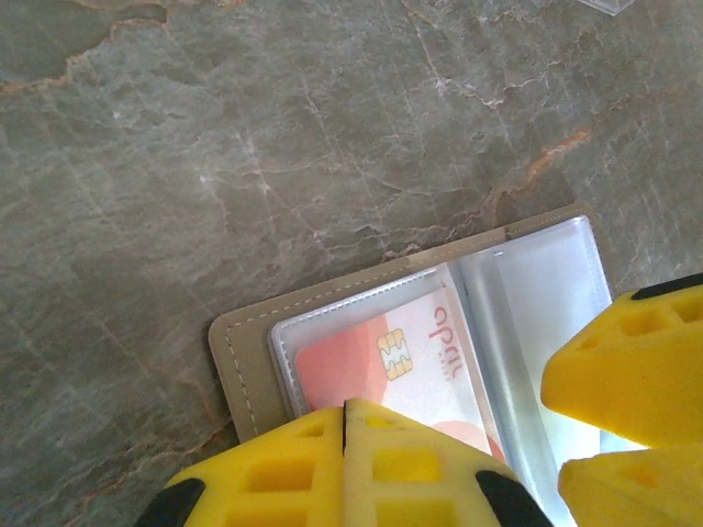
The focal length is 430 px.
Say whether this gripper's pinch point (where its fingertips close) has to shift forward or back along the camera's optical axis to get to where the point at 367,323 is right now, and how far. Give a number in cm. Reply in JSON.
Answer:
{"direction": "forward", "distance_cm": 1.8}

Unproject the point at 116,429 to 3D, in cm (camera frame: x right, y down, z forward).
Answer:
(-4.4, 3.2, 8.2)

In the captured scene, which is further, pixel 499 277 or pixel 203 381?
pixel 499 277

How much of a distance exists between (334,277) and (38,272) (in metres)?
0.062

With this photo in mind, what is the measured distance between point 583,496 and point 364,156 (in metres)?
0.094

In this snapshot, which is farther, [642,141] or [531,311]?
[642,141]

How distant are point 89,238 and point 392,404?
0.079m

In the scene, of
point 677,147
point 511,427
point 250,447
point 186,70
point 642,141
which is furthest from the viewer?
point 677,147

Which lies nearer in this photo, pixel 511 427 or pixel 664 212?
pixel 511 427

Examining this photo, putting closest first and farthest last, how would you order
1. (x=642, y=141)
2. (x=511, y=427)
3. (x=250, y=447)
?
(x=250, y=447) → (x=511, y=427) → (x=642, y=141)

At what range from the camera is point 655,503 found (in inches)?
2.90

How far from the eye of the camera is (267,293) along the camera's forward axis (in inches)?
3.97

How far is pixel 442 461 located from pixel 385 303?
2.09 inches

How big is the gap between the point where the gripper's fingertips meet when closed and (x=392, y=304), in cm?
3.5

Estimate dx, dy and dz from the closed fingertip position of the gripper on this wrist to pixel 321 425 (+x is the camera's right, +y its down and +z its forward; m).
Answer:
(-0.006, -0.005, -0.013)

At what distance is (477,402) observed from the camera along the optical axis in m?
0.126

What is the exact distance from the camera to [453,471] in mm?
63

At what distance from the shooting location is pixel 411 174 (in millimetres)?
129

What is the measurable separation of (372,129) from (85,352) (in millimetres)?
90

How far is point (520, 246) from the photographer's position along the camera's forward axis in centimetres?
14.8

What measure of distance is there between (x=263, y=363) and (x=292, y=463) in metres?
0.030

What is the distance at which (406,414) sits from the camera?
4.44 inches

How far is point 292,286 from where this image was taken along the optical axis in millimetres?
104

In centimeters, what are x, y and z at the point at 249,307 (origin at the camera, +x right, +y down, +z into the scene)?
(-2.2, 1.0, 9.8)

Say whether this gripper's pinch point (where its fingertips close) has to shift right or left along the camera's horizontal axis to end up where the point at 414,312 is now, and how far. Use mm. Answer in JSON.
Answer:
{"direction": "right", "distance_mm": 18}

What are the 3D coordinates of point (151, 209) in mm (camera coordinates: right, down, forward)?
(-40, -11, 89)

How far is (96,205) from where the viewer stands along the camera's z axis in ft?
0.274
